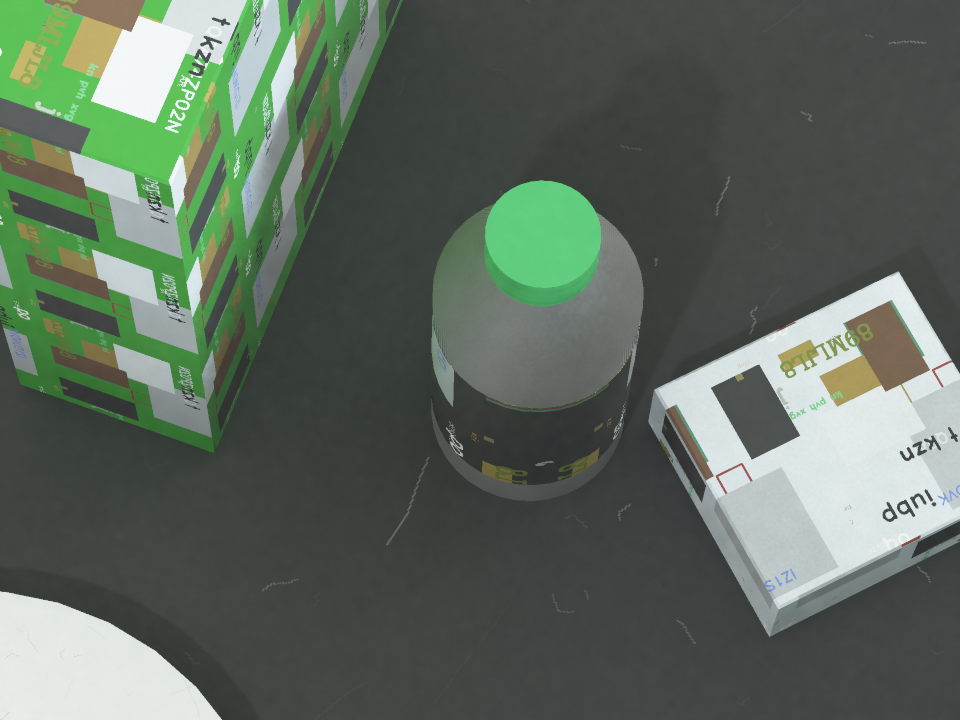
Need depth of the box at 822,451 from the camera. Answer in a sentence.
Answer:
It's roughly 101.2 cm from the lens.
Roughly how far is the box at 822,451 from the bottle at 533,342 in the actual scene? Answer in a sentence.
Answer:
It's about 11.5 cm.
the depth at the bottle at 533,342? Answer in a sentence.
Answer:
The depth is 93.9 cm.
